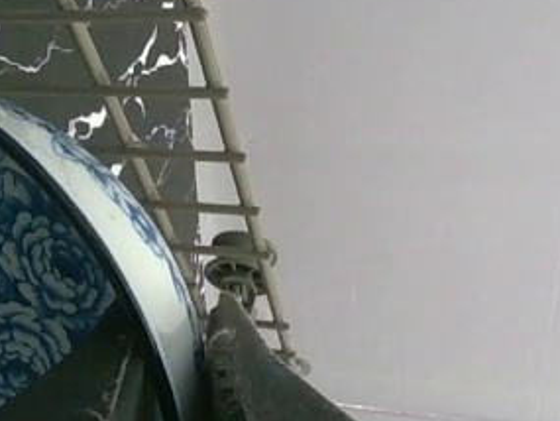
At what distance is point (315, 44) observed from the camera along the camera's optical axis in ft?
1.59

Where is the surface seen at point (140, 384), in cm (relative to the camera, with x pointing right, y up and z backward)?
(-1.9, -2.3, -10.2)

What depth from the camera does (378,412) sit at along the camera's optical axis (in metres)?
0.59

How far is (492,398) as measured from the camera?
22.50 inches

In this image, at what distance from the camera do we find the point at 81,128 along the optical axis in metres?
0.34

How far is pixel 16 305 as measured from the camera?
0.475 feet

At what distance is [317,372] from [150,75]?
0.28m

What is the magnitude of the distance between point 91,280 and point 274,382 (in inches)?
1.99

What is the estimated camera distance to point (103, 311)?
0.448 feet

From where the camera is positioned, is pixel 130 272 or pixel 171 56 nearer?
pixel 130 272

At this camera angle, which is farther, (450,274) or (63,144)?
(450,274)

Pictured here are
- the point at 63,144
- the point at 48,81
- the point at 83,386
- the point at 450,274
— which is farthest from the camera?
the point at 450,274

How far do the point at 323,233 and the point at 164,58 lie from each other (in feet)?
0.56

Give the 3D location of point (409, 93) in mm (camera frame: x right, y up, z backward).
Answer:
(79, 72, -489)

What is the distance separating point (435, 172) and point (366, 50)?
91 mm

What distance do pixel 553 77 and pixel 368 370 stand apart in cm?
24.2

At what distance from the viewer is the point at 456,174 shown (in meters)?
0.51

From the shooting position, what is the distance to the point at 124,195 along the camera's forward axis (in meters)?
0.12

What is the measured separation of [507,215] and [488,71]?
95 millimetres

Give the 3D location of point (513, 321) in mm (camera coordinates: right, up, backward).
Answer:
(157, -75, -544)

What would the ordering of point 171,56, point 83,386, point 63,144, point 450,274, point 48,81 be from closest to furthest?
1. point 83,386
2. point 63,144
3. point 48,81
4. point 171,56
5. point 450,274

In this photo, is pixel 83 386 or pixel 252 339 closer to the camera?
pixel 83 386

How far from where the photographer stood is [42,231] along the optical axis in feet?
0.45
